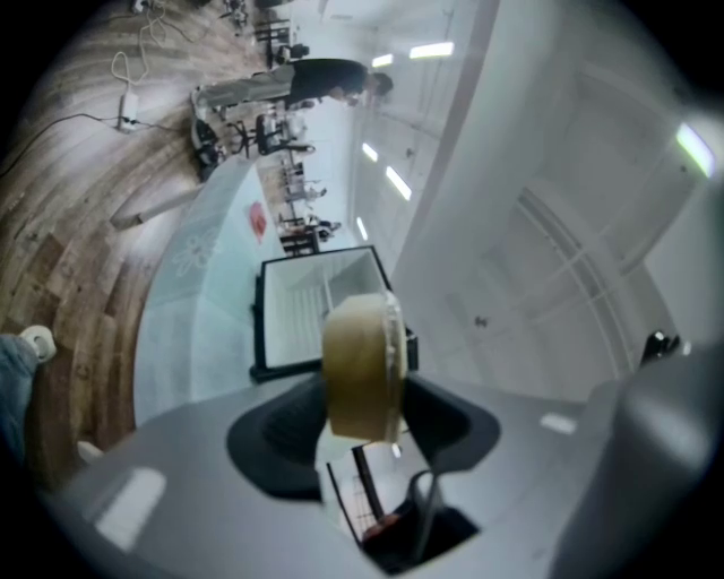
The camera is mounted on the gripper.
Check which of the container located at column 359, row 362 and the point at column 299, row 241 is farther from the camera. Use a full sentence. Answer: Measured from the camera, the farther of the container located at column 359, row 362 and the point at column 299, row 241 is the point at column 299, row 241.
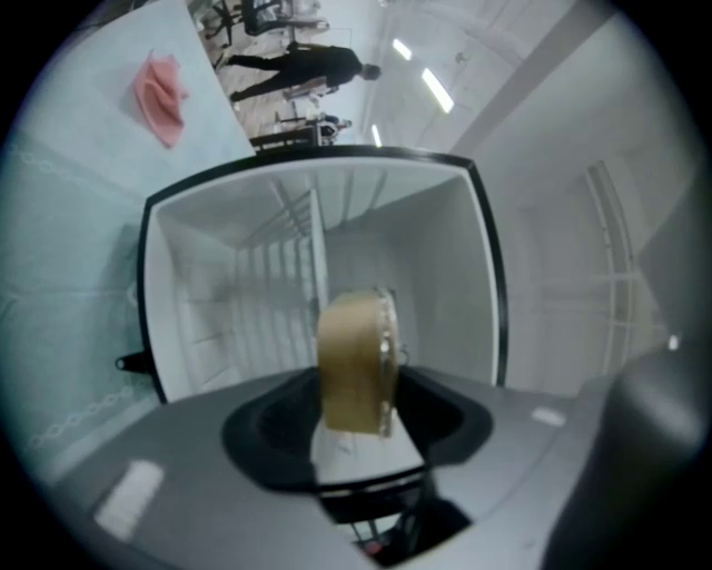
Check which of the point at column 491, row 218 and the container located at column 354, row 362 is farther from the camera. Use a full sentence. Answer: Measured from the camera, the farther of the point at column 491, row 218 and the container located at column 354, row 362 is the point at column 491, row 218.
